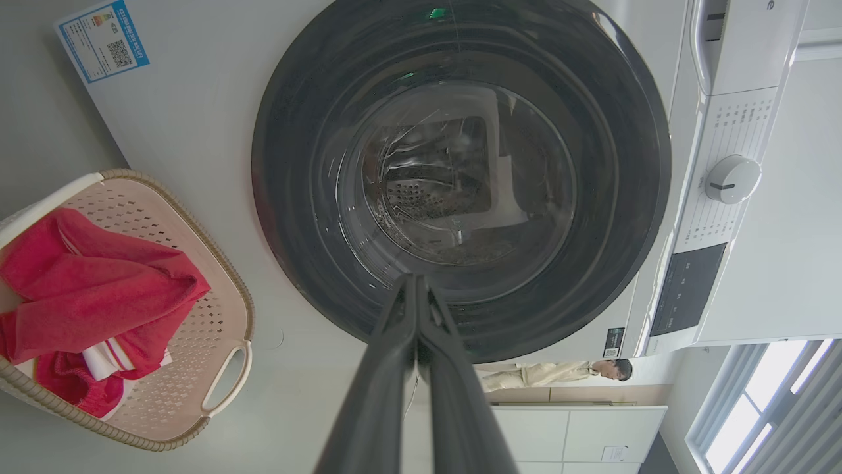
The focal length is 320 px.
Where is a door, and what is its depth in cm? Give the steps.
Pixel: (297, 197)
Edge pixels: (253, 181), (669, 181)
Apparent span = 669 - 253 = 416 px
Actual span ≈ 43.7 cm
Depth = focal length * actual span / apparent span = 320 * 43.7 / 416 = 33.6 cm
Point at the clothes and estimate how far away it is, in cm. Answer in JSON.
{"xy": [92, 282], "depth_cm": 29.6}
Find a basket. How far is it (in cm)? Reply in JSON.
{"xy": [227, 289], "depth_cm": 43.4}
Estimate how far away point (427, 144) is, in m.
0.396
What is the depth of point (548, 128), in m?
0.341
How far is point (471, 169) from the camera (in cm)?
40.6
